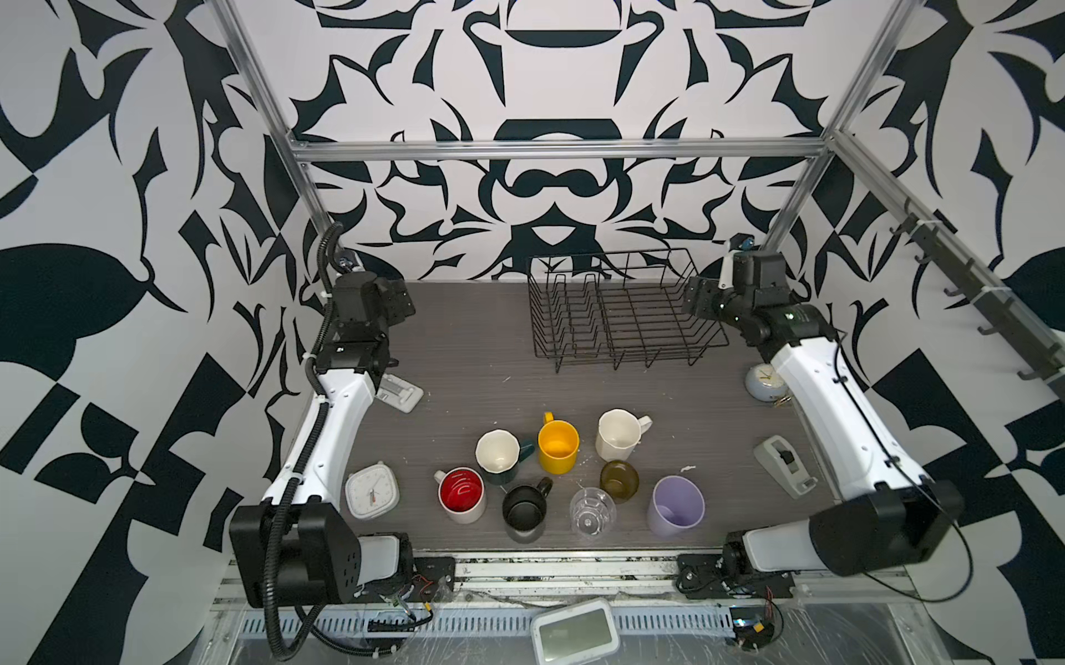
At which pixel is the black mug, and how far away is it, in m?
(525, 507), 0.827 m
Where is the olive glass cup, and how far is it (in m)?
(620, 480), 0.859 m
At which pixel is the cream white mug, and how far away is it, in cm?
(619, 431), 88.8 cm
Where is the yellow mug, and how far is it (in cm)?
(558, 443), 90.2 cm
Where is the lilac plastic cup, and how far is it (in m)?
(673, 509), 0.829 m
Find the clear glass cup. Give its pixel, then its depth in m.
(593, 510), 0.830 m
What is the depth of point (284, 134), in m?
0.915
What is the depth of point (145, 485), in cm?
60.5
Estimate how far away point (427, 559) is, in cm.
77.0
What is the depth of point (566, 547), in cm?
79.0
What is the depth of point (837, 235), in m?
0.933
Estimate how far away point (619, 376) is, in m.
1.029
